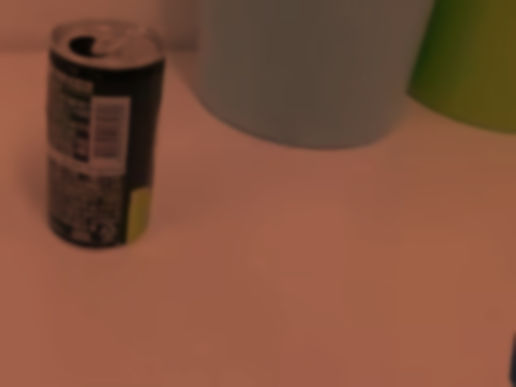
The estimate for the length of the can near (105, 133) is 11.1 centimetres.
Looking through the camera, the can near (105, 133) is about 32.8 centimetres away.
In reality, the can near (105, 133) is 5.0 centimetres wide.
